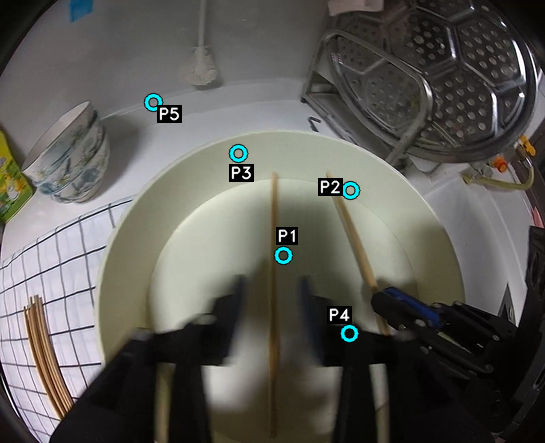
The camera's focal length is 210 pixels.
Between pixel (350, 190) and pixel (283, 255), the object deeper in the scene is pixel (350, 190).
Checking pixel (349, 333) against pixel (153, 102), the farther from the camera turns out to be pixel (153, 102).
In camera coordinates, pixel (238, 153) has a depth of 16.5 centimeters.
